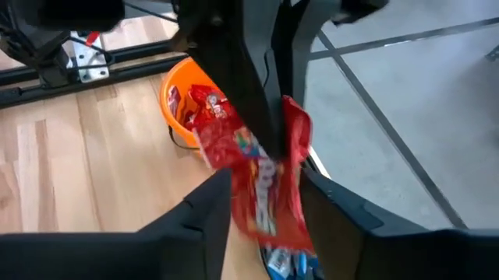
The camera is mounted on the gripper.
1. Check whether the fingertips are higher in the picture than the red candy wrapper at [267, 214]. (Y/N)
Y
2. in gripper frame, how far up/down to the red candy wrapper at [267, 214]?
1.3 inches down
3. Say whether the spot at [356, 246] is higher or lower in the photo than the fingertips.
lower
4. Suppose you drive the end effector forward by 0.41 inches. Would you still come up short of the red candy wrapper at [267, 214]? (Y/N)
Y
